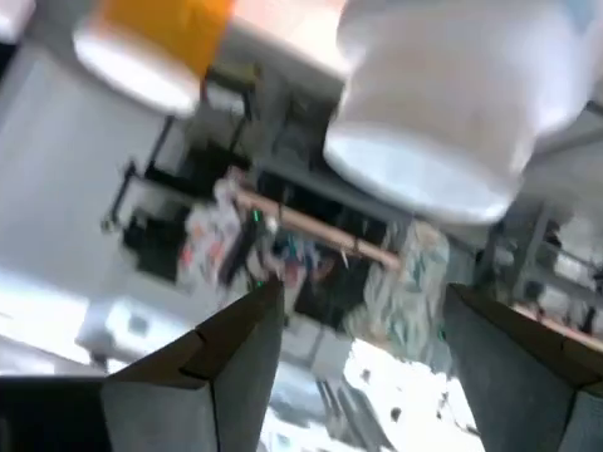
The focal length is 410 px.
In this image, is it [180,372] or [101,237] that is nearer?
[180,372]

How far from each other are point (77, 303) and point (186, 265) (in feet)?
3.75

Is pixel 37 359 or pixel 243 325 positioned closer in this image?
pixel 243 325

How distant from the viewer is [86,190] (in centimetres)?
319.2

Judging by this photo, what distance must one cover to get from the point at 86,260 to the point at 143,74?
136.78 inches

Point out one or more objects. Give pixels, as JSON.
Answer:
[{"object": "white-capped bottle", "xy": [451, 107]}]

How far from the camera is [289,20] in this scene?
0.657 feet

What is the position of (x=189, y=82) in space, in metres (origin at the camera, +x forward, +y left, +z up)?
(0.156, 0.042, 0.054)

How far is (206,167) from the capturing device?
2742 mm

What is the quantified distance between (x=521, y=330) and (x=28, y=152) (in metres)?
3.66

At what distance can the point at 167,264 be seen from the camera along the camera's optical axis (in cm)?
277.7

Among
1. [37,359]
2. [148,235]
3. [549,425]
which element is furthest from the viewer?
[37,359]

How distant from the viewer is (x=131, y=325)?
125.82 inches

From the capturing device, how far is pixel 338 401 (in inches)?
114.19

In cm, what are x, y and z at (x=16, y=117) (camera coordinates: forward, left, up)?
(302.4, 202.2, 77.4)

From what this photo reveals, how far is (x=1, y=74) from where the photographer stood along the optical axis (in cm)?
272.8

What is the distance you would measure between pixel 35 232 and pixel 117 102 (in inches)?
45.58

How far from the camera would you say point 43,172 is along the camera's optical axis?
3.12 m
